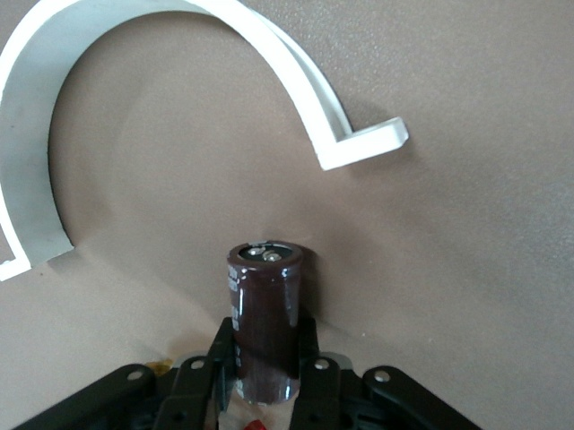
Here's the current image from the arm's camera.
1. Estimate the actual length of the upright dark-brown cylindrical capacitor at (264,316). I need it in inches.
2.5
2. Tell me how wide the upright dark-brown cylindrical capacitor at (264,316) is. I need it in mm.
26
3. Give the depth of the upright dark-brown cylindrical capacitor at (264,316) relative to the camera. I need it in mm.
130
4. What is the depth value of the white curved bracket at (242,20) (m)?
0.106
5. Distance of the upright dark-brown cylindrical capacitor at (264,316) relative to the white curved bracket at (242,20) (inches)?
4.0
